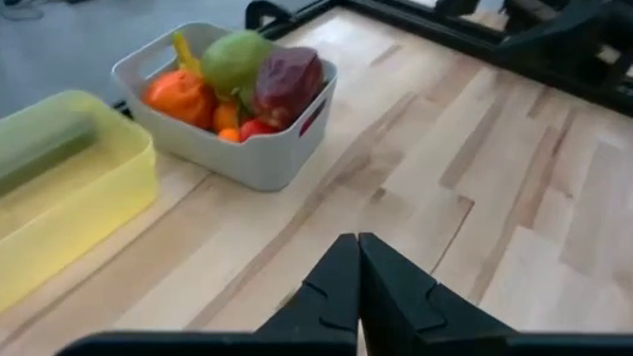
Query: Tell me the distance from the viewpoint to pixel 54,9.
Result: I'd say 2.395 m.
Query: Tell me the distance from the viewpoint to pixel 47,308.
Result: I'd say 0.301 m.
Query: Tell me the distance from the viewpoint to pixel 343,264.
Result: I'd say 0.083 m.
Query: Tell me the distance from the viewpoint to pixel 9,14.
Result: I'd say 2.328 m.
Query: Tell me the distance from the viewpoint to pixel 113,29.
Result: I'd say 2.275 m.
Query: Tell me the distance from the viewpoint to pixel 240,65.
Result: I'd say 0.381 m.
